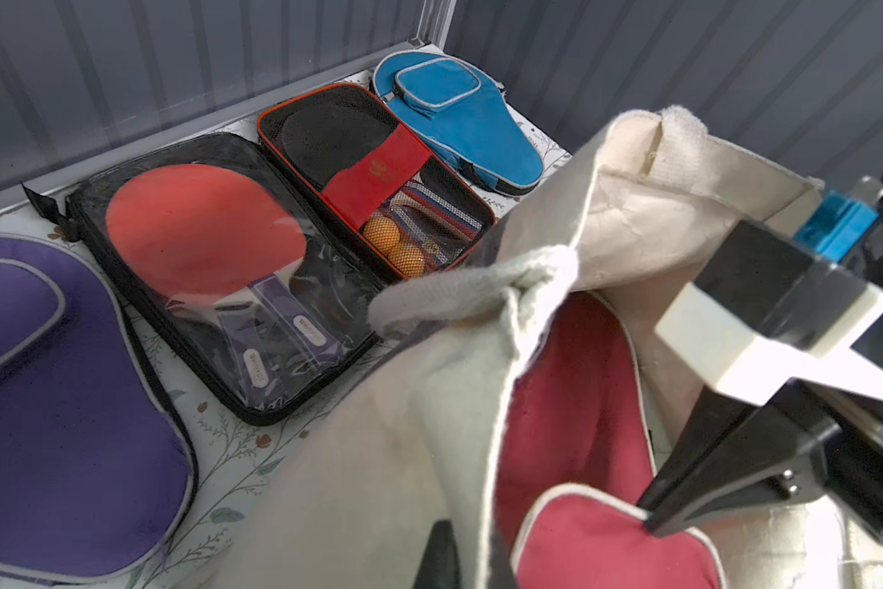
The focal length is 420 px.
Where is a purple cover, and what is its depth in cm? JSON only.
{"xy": [59, 451], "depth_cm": 28.9}
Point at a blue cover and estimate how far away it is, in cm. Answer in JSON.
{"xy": [447, 99], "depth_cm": 59.1}
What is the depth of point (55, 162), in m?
0.406
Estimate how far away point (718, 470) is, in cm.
17.6
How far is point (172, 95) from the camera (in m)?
0.458
